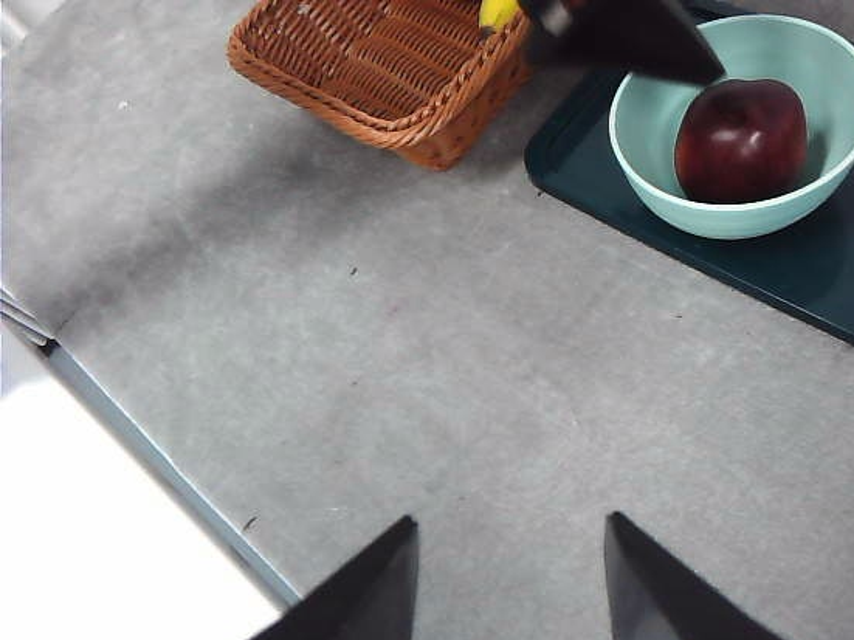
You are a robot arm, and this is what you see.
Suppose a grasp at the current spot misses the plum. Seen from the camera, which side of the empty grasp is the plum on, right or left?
Right.
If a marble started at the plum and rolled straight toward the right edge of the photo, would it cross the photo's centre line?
No.
